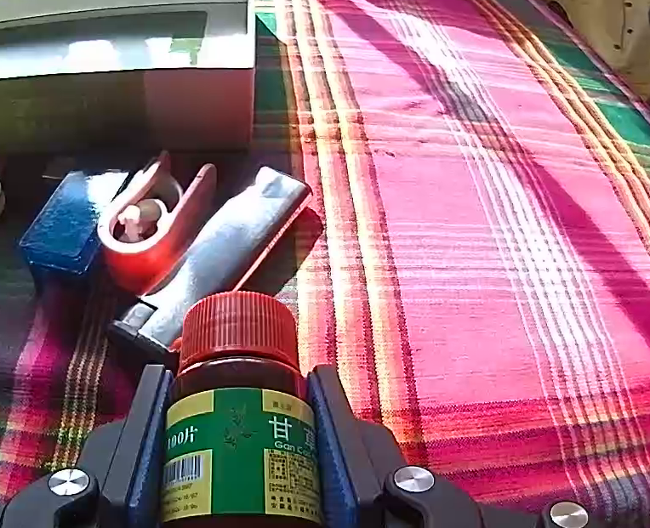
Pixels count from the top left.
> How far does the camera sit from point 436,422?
128 millimetres.
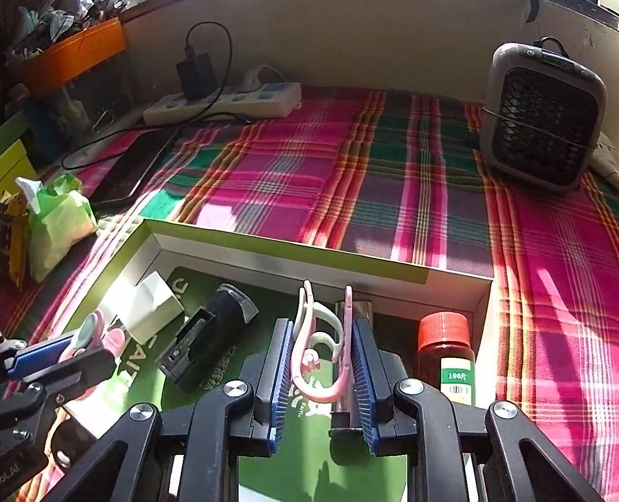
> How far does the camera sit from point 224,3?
363 millimetres.
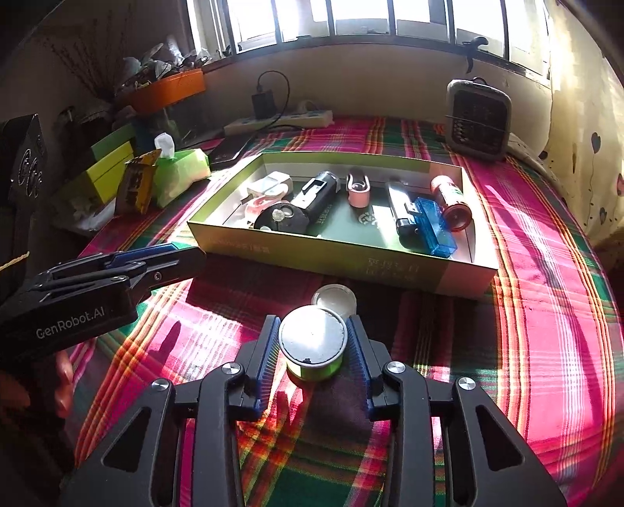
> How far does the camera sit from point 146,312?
167 millimetres.
